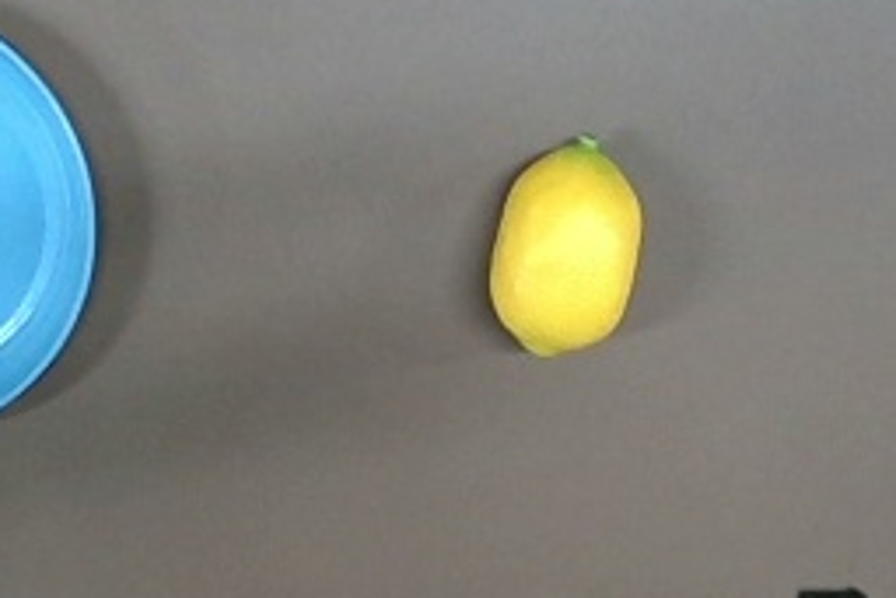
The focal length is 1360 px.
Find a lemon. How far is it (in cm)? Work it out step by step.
Position in the image: (565, 250)
Opposite edges: (549, 354), (586, 136)
Span in the image = √((586 − 549)² + (354 − 136)²) = 221 px
Physical span ≈ 9.0 cm
Distance = focal length × physical span ÷ span in the image = 1360 × 9.0 ÷ 221 = 55.4 cm
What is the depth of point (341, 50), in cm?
59.4
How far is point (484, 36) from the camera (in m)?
0.593
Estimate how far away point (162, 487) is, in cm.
61.9
